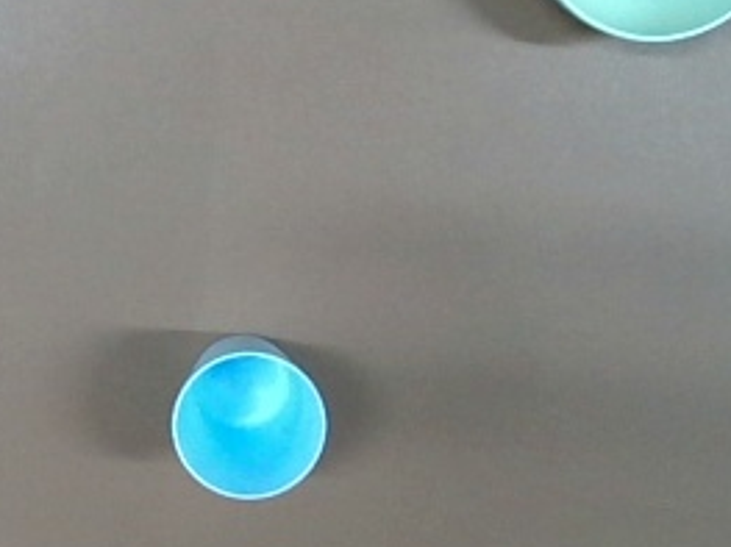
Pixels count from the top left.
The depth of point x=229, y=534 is 0.639 m.
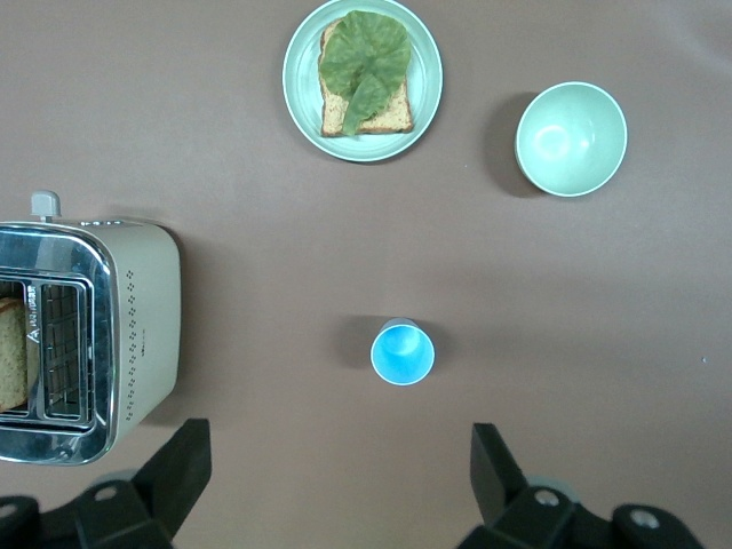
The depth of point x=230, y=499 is 0.659 m.
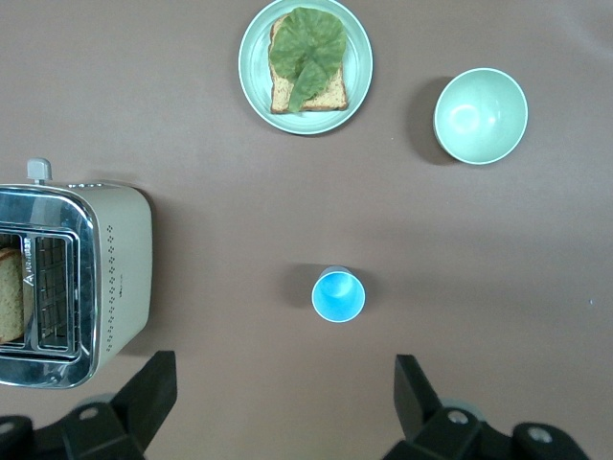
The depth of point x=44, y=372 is 0.456 m.
